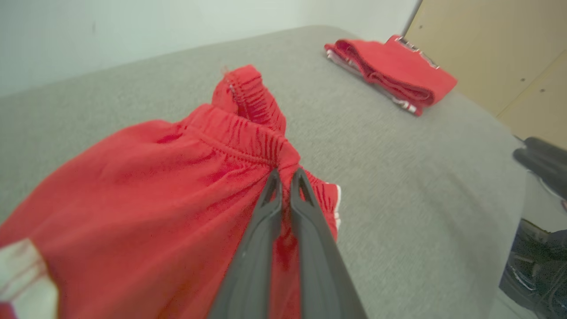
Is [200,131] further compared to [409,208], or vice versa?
[409,208]

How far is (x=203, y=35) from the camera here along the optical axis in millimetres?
465

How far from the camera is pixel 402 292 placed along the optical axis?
5.94 inches

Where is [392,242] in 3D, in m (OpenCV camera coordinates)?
(0.087, 0.059, 0.169)

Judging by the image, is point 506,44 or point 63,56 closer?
point 63,56

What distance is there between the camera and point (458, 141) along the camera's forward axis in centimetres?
27.0

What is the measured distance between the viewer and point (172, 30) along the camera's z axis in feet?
1.38

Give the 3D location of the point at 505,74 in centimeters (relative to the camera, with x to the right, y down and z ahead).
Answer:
(90.8, -38.7, 81.9)

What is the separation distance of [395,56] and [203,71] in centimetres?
27.8

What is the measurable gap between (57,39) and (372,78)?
1.602 ft

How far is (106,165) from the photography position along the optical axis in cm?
13.8

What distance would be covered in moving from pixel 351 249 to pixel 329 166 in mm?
72

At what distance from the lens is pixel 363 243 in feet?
0.53

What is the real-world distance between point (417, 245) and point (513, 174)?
0.22 metres

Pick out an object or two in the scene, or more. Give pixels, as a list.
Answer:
- red shorts (132, 199)

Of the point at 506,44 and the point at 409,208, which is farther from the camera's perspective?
the point at 506,44

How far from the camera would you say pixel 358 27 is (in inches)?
31.35

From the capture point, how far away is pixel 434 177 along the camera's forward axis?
22.1cm
